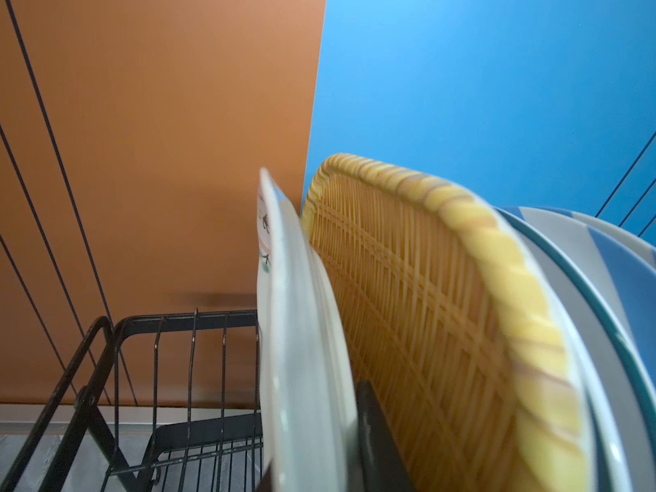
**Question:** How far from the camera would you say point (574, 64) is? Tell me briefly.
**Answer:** The z-distance from the camera to point (574, 64) is 217mm.

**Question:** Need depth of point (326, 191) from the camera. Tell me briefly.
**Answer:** The estimated depth of point (326, 191) from the camera is 169mm.

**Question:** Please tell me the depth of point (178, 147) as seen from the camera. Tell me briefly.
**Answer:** The estimated depth of point (178, 147) from the camera is 238mm.

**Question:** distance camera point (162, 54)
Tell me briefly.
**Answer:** The photo places point (162, 54) at a depth of 203mm.

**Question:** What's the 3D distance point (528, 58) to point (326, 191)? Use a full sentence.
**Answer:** In the real scene, point (528, 58) and point (326, 191) are separated by 200mm, point to point.

